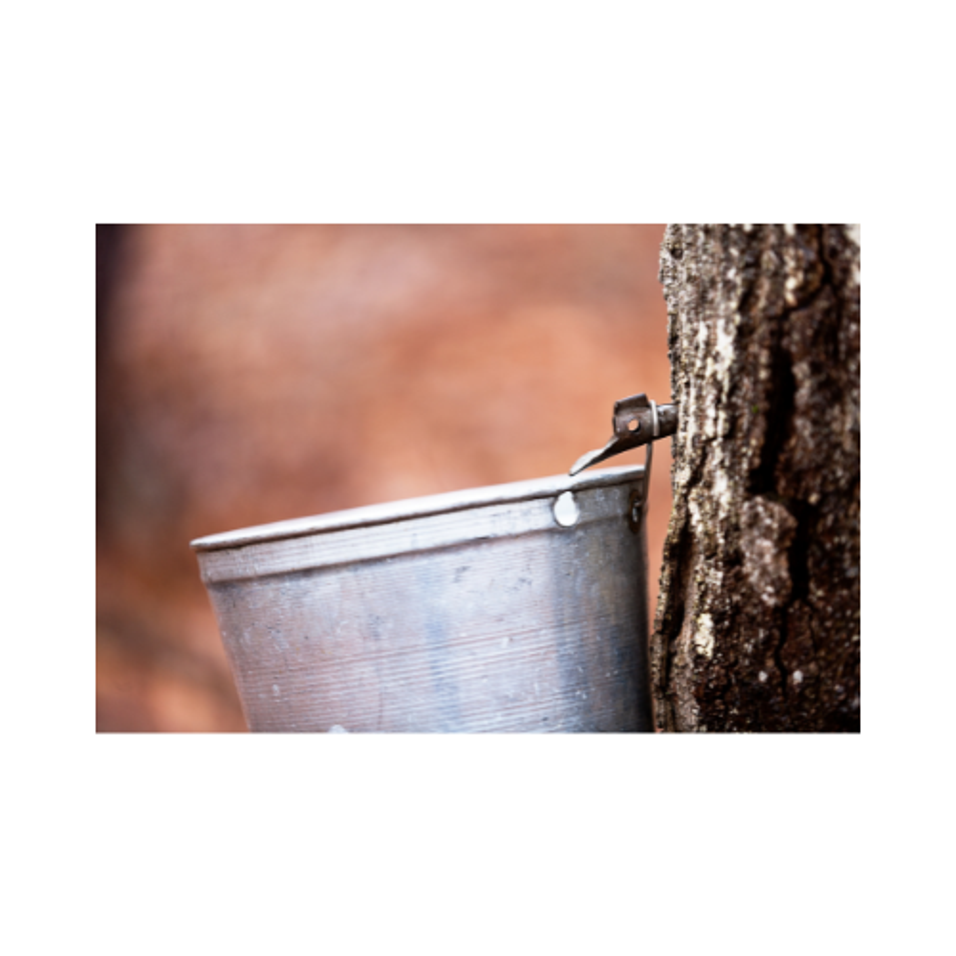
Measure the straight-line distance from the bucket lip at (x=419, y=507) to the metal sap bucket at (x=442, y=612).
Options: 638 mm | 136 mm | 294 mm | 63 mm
63 mm
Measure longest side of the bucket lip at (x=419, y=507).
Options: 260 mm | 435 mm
260 mm
